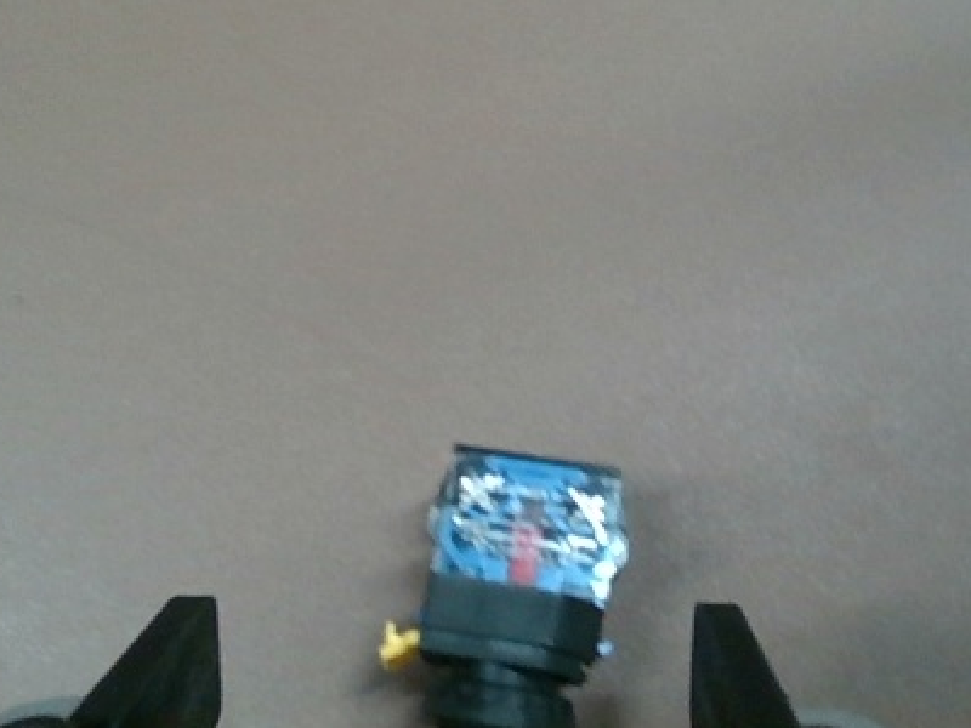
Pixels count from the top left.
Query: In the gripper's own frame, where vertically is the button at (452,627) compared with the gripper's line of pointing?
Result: 0.008 m up
